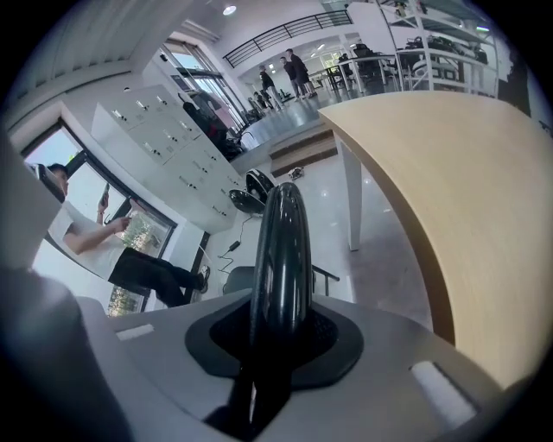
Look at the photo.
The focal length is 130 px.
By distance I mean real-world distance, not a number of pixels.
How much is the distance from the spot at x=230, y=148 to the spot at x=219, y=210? Just about 4.7 feet.
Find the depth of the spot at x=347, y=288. Its depth is about 2.1 feet.
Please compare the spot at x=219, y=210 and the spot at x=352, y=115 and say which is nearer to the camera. The closer one is the spot at x=352, y=115.
